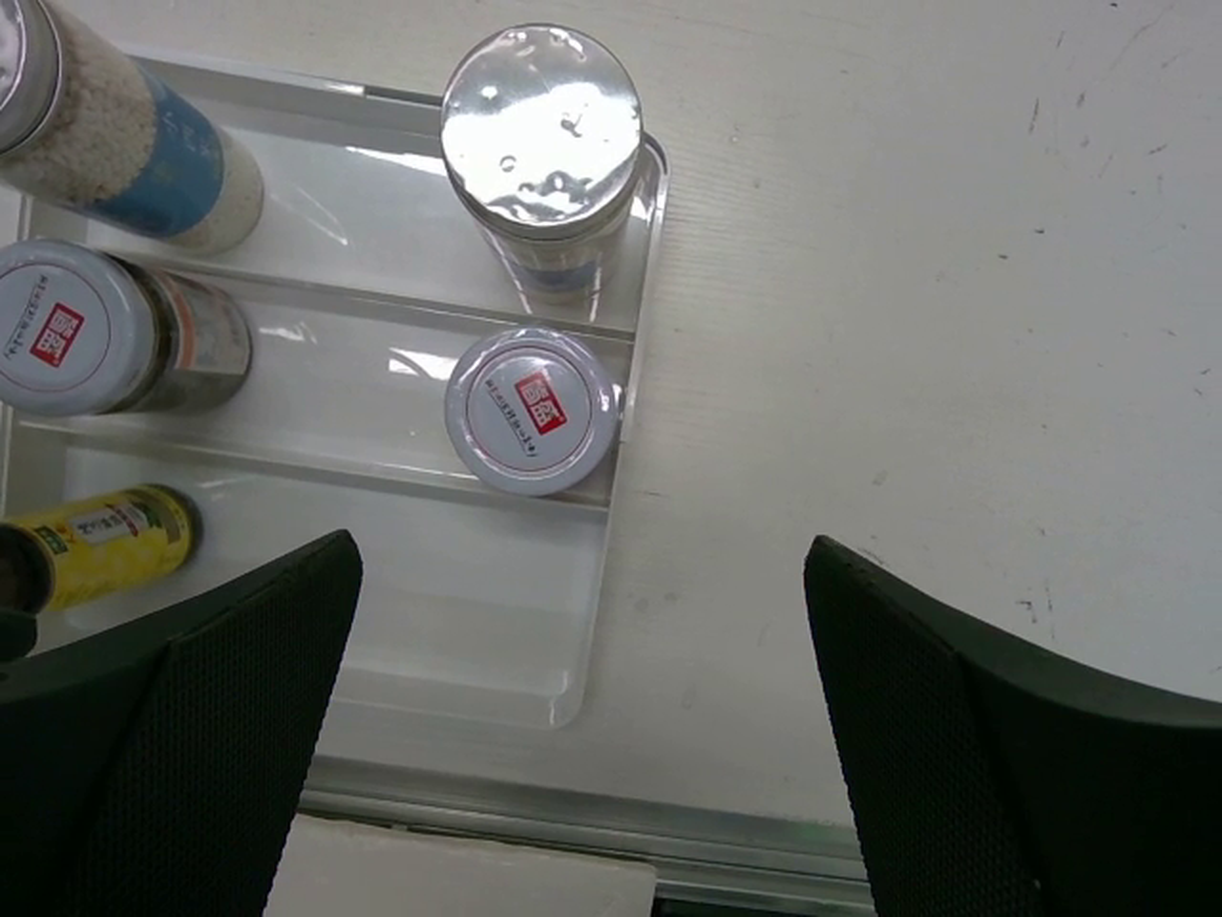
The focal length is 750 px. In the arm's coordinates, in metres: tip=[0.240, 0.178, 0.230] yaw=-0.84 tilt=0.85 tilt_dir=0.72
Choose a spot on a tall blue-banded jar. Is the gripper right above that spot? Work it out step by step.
Tall blue-banded jar: at (100, 138)
Where the gripper would land: (595, 485)
Gap right in the picture ≈ -0.156 m
Gap up in the picture ≈ 0.115 m
Picture right, in the arm's axes = (cos(yaw), sin(yaw)) = (cos(-0.84), sin(-0.84)) = (0.667, -0.745)
Picture up, in the arm's axes = (-sin(yaw), cos(yaw)) = (0.745, 0.667)
Move = gap right × picture right + gap up × picture up = -0.156 × (0.667, -0.745) + 0.115 × (0.745, 0.667) = (-0.018, 0.193) m
New position = tip + move = (0.240, 0.178) + (-0.018, 0.193) = (0.222, 0.371) m
Distance to move = √((-0.018)² + 0.193²) = 0.194 m
Lined up (within 0.02 m)? 0.194 ≥ 0.02, so no
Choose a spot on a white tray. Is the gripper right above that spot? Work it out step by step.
White tray: at (367, 277)
Where the gripper would land: (595, 485)
Gap right in the picture ≈ -0.109 m
Gap up in the picture ≈ 0.098 m
Picture right, in the arm's axes = (cos(yaw), sin(yaw)) = (cos(-0.84), sin(-0.84)) = (0.667, -0.745)
Picture up, in the arm's axes = (-sin(yaw), cos(yaw)) = (0.745, 0.667)
Move = gap right × picture right + gap up × picture up = -0.109 × (0.667, -0.745) + 0.098 × (0.745, 0.667) = (0.000, 0.147) m
New position = tip + move = (0.240, 0.178) + (0.000, 0.147) = (0.240, 0.325) m
Distance to move = √(0.000² + 0.147²) = 0.147 m
Lined up (within 0.02 m)? 0.147 ≥ 0.02, so no
